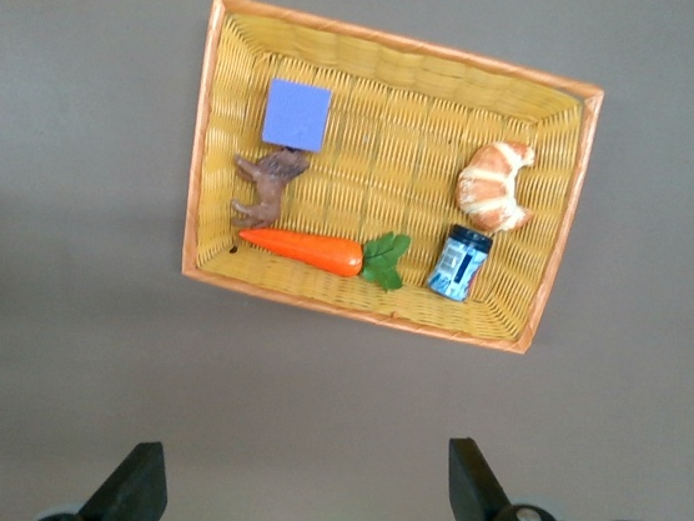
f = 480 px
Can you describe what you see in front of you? I'm looking down at a yellow woven basket with a light brown rim, sitting on a plain grey surface. Inside it are a blue block, a brown animal figurine, a carrot with green leaves, a croissant and a small blue container with a dark lid. Two dark gripper fingers show at the bottom edge of my view.
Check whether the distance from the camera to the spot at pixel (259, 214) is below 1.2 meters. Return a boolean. true
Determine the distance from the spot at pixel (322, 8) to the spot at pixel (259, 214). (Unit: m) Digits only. 0.230
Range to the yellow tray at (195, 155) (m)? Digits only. 0.484
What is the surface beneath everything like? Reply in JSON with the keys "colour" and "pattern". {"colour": "grey", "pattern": "plain"}
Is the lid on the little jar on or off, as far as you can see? The jar's dark lid is on.
